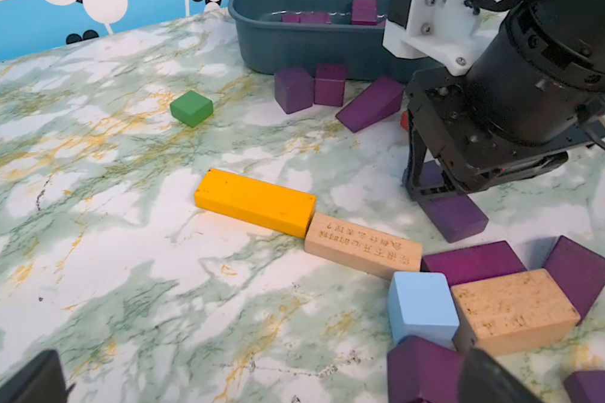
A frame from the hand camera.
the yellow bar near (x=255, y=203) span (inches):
3.6
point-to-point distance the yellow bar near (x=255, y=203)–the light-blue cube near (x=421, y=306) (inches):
5.1
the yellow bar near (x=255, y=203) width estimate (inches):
1.3
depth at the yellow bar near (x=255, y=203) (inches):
12.0
